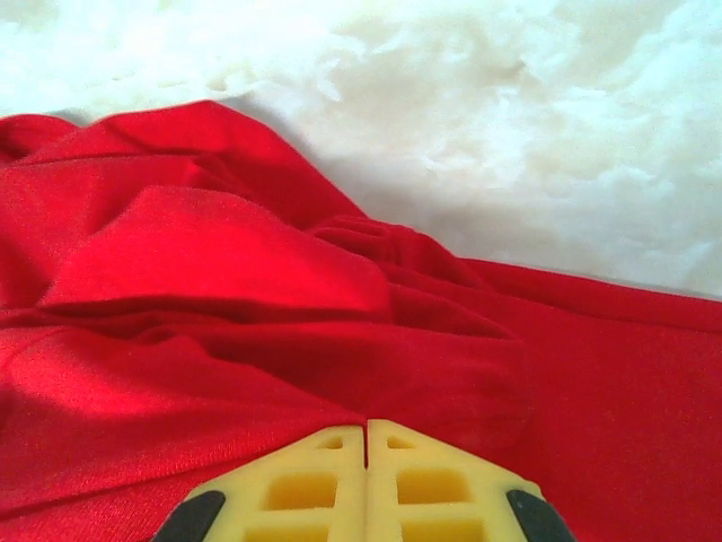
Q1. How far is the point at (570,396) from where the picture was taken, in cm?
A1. 14.8

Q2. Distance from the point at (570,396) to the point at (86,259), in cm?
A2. 16.7

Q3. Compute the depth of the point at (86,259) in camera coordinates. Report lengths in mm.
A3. 144

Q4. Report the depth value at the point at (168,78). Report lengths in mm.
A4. 258

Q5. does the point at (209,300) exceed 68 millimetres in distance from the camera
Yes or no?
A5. yes

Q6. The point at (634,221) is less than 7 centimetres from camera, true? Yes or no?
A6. no

